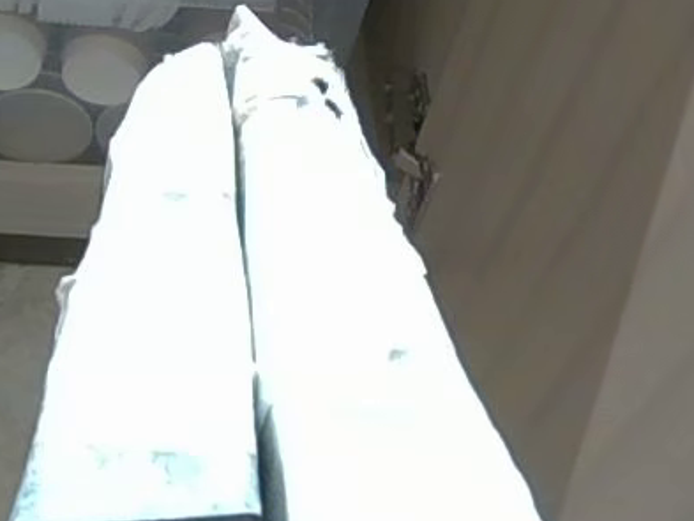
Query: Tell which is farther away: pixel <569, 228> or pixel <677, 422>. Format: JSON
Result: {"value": "pixel <569, 228>"}
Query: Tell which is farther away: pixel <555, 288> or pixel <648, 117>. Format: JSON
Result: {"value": "pixel <555, 288>"}
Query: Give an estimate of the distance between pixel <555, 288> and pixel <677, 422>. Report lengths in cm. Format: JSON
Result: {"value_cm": 11.4}
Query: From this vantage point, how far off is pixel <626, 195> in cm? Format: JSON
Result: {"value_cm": 49.8}
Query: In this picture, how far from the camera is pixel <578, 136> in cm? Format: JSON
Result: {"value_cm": 53.4}
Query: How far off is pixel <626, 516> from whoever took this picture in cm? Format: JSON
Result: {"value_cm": 51.5}
